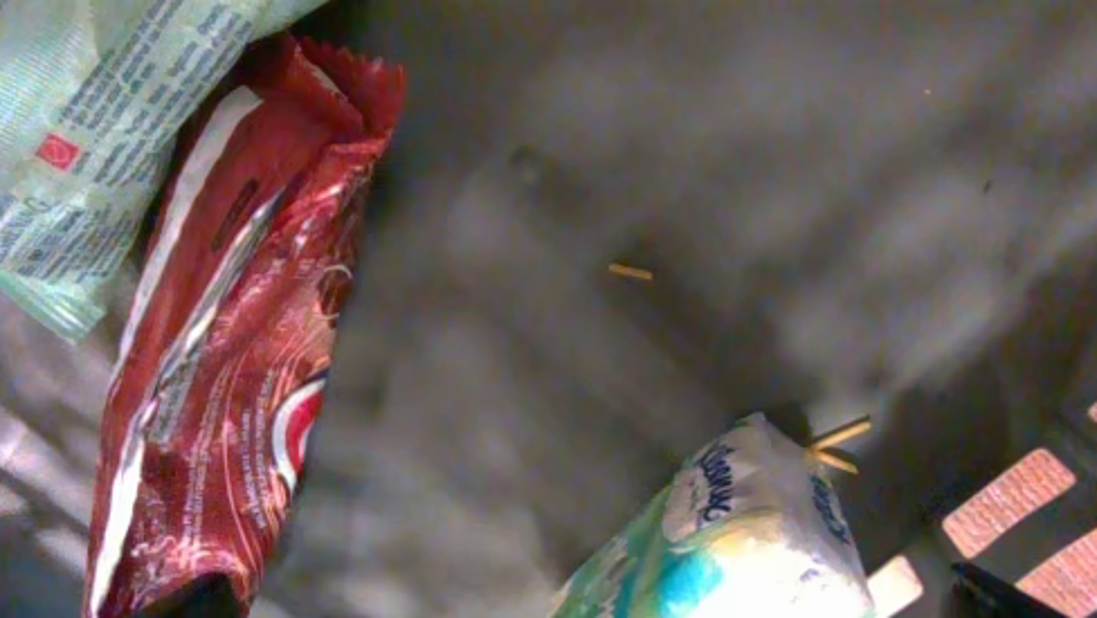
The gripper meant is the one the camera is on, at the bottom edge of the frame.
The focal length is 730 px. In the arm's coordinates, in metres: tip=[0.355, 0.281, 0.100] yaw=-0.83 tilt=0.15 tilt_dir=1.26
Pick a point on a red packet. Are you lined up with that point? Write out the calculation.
Red packet: at (210, 396)
Spot straight below the gripper: (613, 385)
Gap right in the picture ≈ -0.083 m
Gap up in the picture ≈ 0.004 m
Picture right, in the arm's axes = (cos(yaw), sin(yaw)) = (cos(-0.83), sin(-0.83)) = (0.675, -0.738)
Picture up, in the arm's axes = (-sin(yaw), cos(yaw)) = (0.738, 0.675)
Move = gap right × picture right + gap up × picture up = -0.083 × (0.675, -0.738) + 0.004 × (0.738, 0.675) = (-0.053, 0.064) m
Target = tip + move = (0.355, 0.281) + (-0.053, 0.064) = (0.302, 0.345) m
Distance to move = √((-0.053)² + 0.064²) = 0.083 m
Lined up (within 0.02 m)? 0.083 ≥ 0.02, so no
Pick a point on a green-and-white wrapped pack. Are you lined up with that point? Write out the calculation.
Green-and-white wrapped pack: at (704, 598)
Spot straight below the gripper: (613, 385)
Gap right in the picture ≈ 0.019 m
Gap up in the picture ≈ -0.020 m
Picture right, in the arm's axes = (cos(yaw), sin(yaw)) = (cos(-0.83), sin(-0.83)) = (0.675, -0.738)
Picture up, in the arm's axes = (-sin(yaw), cos(yaw)) = (0.738, 0.675)
Move = gap right × picture right + gap up × picture up = 0.019 × (0.675, -0.738) + (-0.020) × (0.738, 0.675) = (-0.002, -0.028) m
Target = tip + move = (0.355, 0.281) + (-0.002, -0.028) = (0.353, 0.253) m
Distance to move = √((-0.002)² + (-0.028)²) = 0.028 m
Lined up (within 0.02 m)? 0.028 ≥ 0.02, so no
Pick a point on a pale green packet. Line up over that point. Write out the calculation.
Pale green packet: at (55, 102)
Spot straight below the gripper: (613, 385)
Gap right in the picture ≈ -0.091 m
Gap up in the picture ≈ 0.062 m
Picture right, in the arm's axes = (cos(yaw), sin(yaw)) = (cos(-0.83), sin(-0.83)) = (0.675, -0.738)
Picture up, in the arm's axes = (-sin(yaw), cos(yaw)) = (0.738, 0.675)
Move = gap right × picture right + gap up × picture up = -0.091 × (0.675, -0.738) + 0.062 × (0.738, 0.675) = (-0.016, 0.109) m
Target = tip + move = (0.355, 0.281) + (-0.016, 0.109) = (0.339, 0.390) m
Distance to move = √((-0.016)² + 0.109²) = 0.110 m
Lined up to begin with (within 0.02 m)? 0.110 ≥ 0.02, so no
